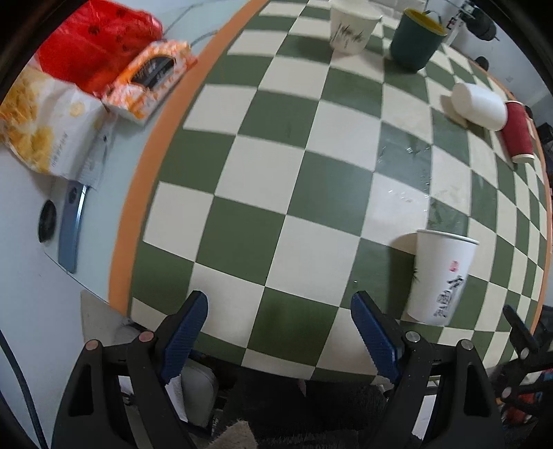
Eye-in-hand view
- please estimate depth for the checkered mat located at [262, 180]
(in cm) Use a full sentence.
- The checkered mat located at [262, 180] is at a depth of 22 cm.
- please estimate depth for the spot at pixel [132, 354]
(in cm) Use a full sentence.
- The spot at pixel [132, 354] is at a depth of 6 cm.
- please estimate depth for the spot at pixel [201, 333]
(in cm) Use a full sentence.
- The spot at pixel [201, 333] is at a depth of 21 cm.
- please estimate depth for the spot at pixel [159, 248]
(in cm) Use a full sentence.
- The spot at pixel [159, 248] is at a depth of 22 cm.
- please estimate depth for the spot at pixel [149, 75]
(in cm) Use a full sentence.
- The spot at pixel [149, 75] is at a depth of 18 cm.
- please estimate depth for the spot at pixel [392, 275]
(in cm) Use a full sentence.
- The spot at pixel [392, 275] is at a depth of 20 cm.
